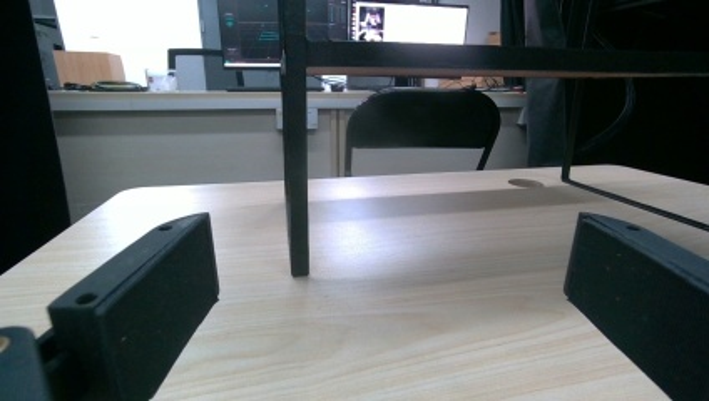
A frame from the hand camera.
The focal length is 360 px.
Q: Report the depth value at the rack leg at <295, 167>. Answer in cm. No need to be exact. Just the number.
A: 26
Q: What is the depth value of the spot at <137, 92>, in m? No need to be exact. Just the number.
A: 1.37
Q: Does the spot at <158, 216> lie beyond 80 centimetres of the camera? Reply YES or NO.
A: NO
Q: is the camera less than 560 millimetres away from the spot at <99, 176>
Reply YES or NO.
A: NO
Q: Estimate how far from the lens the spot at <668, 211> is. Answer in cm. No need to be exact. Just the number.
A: 45
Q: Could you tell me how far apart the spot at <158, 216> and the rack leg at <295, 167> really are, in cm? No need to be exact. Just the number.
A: 25
